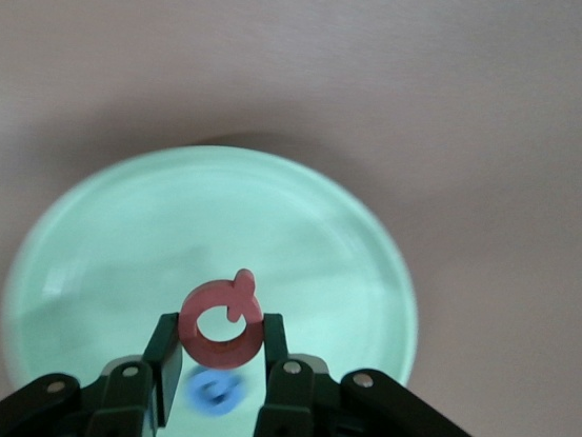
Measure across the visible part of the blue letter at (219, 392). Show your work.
Real size ≈ 3.1 cm
Endpoints: (187, 388), (243, 396)
Size in pixels = √((243 − 187)² + (396 − 388)²) = 57 px
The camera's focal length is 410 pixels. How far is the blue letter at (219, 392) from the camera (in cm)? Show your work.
Depth = focal length × real size ÷ size in pixels = 410 × 3.1 ÷ 57 = 22.3 cm
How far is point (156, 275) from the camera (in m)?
0.21
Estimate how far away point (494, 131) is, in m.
0.20
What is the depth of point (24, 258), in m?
0.19
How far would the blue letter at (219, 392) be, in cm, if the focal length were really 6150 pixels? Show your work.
Depth = focal length × real size ÷ size in pixels = 6150 × 3.1 ÷ 57 = 334.5 cm
